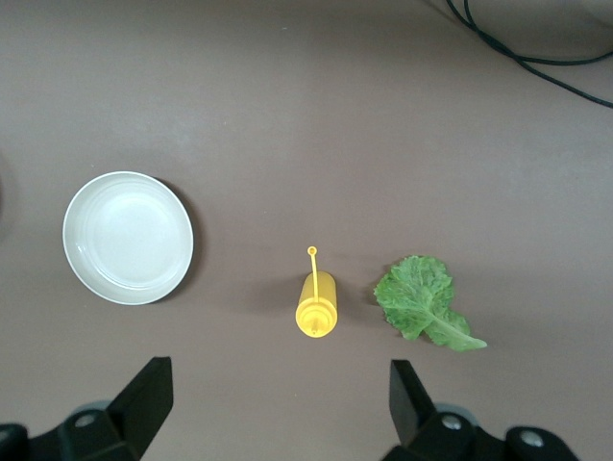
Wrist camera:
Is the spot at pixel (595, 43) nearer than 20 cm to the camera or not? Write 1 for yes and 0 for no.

0

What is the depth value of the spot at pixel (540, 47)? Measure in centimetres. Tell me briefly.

In camera coordinates, the spot at pixel (540, 47) has a depth of 50.3 cm.

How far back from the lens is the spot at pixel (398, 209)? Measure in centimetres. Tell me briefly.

The estimated depth of the spot at pixel (398, 209) from the camera is 54.2 cm.

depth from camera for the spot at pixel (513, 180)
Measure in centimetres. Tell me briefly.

Along the camera's viewing axis, the spot at pixel (513, 180) is 52.6 cm out.

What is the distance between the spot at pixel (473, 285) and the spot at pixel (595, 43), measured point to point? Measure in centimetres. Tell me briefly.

From the spot at pixel (473, 285) to the spot at pixel (595, 43) it is 36.6 cm.

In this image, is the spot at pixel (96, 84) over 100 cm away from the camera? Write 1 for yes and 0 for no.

0

